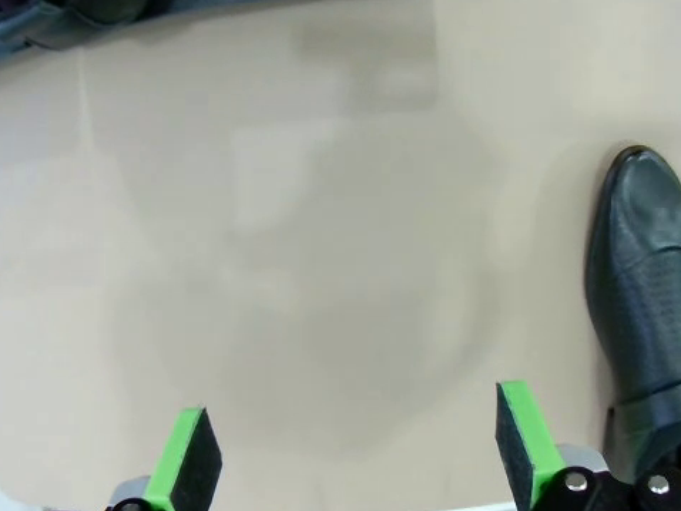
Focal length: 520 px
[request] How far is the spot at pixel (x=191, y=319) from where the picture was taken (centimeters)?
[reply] 34.0cm.
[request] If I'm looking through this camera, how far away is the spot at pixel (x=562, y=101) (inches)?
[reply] 11.4in.
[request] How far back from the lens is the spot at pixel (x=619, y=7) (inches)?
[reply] 10.6in.
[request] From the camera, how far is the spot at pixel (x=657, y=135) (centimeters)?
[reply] 29.1cm.
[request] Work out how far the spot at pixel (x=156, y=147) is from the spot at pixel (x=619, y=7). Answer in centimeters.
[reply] 30.8cm.
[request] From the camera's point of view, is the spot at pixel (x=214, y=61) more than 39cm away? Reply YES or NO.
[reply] NO.
